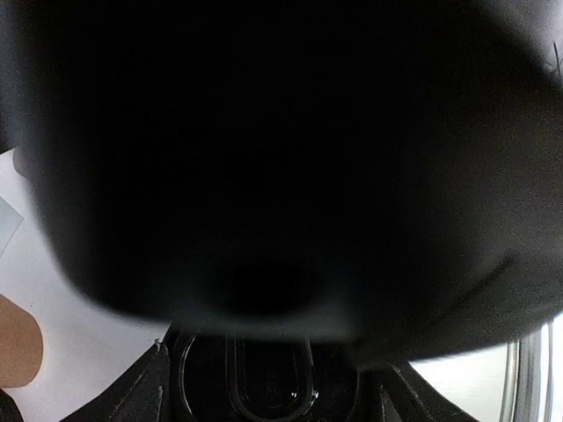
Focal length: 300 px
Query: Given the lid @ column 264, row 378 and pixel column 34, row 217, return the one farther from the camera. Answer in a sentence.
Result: The farther one is pixel column 34, row 217.
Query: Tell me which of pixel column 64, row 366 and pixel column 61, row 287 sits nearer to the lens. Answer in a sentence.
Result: Pixel column 64, row 366 is nearer.
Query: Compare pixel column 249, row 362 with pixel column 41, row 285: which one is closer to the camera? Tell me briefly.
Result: Pixel column 249, row 362.
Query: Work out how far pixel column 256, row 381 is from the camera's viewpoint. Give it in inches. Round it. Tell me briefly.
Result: Maybe 4 in.
